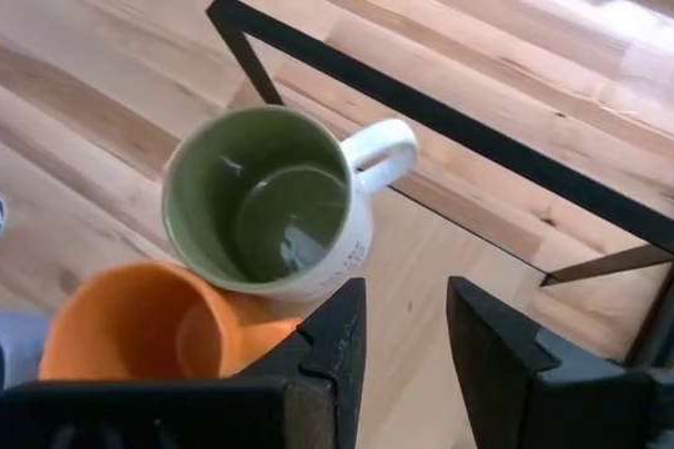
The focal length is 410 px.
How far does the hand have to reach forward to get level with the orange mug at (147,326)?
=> 10.5 cm.
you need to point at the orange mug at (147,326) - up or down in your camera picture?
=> Down.
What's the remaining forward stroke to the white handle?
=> 11.5 cm.
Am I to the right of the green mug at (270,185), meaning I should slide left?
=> Yep.
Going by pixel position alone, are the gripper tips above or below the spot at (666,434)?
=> Above.
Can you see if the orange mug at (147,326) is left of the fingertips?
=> Yep.
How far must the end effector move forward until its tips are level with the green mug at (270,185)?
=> 18.0 cm.
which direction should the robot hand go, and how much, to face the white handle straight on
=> Left: 0.3 cm, up: 2.4 cm.
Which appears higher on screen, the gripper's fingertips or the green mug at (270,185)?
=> The green mug at (270,185).
